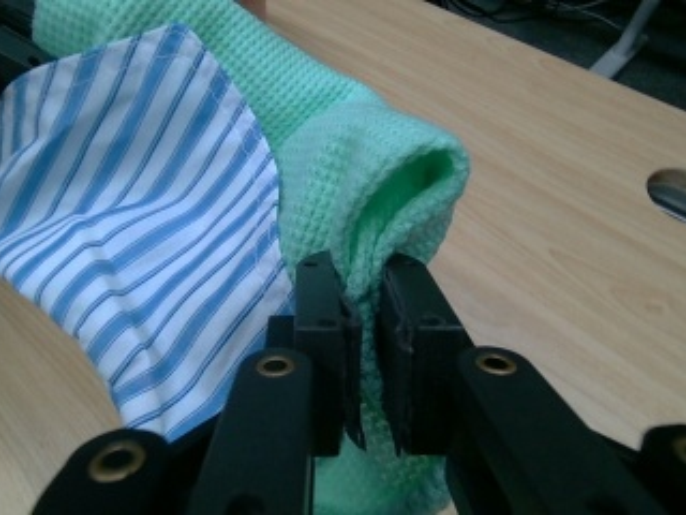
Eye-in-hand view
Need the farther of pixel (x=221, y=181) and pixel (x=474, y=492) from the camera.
pixel (x=221, y=181)
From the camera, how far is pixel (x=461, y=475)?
7.0 cm
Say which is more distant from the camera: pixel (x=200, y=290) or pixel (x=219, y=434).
pixel (x=200, y=290)
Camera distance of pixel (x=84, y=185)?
11.7 cm
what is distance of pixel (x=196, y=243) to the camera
11.5 cm
